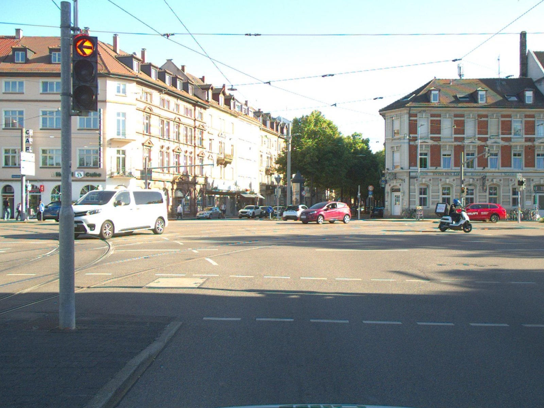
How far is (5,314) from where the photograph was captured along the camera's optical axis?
23.2ft

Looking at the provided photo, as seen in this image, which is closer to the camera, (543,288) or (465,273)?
(543,288)

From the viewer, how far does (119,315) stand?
710 centimetres

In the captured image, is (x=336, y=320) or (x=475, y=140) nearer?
(x=336, y=320)

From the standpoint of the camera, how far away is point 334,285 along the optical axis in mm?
9762

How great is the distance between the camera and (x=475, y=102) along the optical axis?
188ft

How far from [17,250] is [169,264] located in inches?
247

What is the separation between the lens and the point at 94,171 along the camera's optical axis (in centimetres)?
5787

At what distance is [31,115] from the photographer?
58014mm

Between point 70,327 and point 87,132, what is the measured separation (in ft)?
181

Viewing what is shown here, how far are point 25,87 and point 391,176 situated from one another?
1554 inches

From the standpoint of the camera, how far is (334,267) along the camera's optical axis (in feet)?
40.8

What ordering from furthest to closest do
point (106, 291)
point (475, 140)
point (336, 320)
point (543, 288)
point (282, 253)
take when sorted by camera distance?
point (475, 140) → point (282, 253) → point (543, 288) → point (106, 291) → point (336, 320)

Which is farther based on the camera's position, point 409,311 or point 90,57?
point 409,311

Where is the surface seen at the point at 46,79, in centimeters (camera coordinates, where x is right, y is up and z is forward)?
(-2343, 1239, 5795)

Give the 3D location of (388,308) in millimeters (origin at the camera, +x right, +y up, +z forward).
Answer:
(1682, -1439, 7870)

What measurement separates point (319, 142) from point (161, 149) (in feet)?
66.6

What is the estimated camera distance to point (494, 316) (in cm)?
741

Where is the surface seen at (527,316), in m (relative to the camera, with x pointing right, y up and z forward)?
(3.51, -1.47, 7.41)

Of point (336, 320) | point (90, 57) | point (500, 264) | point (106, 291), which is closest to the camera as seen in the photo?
point (90, 57)

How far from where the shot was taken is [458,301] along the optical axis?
28.0ft

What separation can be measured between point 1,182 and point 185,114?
908 inches

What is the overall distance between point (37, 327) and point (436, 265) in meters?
9.33
